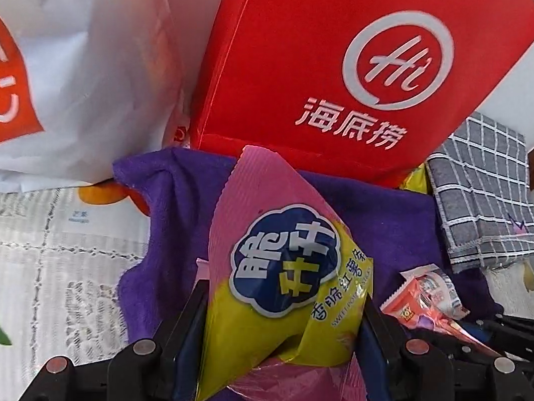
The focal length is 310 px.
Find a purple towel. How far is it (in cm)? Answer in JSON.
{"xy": [395, 225], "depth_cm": 31.1}
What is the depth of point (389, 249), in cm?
29.3
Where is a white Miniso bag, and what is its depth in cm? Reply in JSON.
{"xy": [32, 67], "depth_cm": 10.3}
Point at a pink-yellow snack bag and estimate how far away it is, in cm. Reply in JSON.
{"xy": [289, 273], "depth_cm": 9.0}
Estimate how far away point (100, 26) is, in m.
0.106
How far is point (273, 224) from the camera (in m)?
0.100
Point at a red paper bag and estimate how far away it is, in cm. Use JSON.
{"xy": [373, 17], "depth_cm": 15.2}
